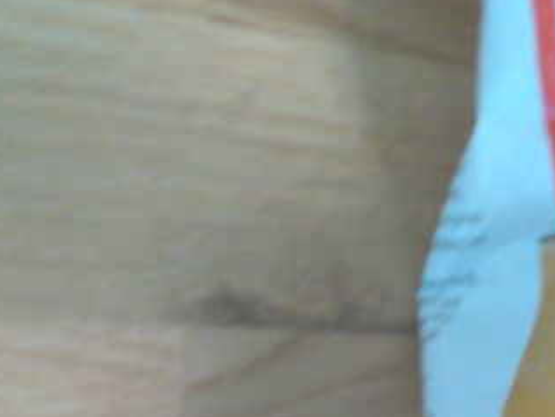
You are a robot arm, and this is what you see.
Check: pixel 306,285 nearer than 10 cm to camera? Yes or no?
no
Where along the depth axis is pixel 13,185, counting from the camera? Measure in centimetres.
18.4 cm or so.
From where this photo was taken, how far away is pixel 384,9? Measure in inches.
It's 8.5 in away.
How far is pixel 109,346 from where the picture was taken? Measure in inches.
Looks like 7.3 in.
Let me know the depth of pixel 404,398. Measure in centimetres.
Close to 20.0 cm.
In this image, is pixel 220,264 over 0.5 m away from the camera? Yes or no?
no
